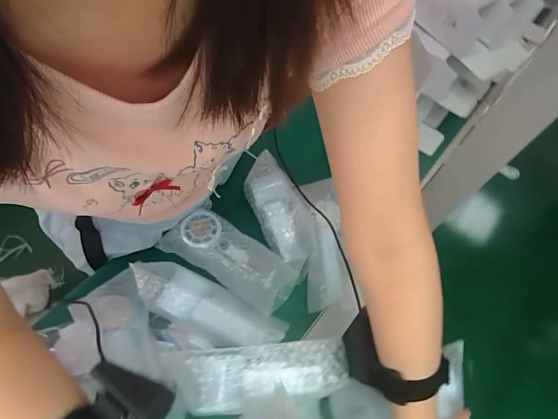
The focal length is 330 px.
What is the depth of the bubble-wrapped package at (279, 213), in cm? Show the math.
Endpoints: (256, 159), (306, 260)
Actual size ≈ 17.3 cm
Size in pixels = √((306 − 256)² + (260 − 159)²) = 113 px
Depth = focal length × actual size ÷ size in pixels = 330 × 17.3 ÷ 113 = 50.5 cm
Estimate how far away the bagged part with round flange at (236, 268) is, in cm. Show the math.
Endpoints: (176, 225), (289, 295)
Actual size ≈ 19.3 cm
Size in pixels = √((289 − 176)² + (295 − 225)²) = 133 px
Depth = focal length × actual size ÷ size in pixels = 330 × 19.3 ÷ 133 = 47.9 cm
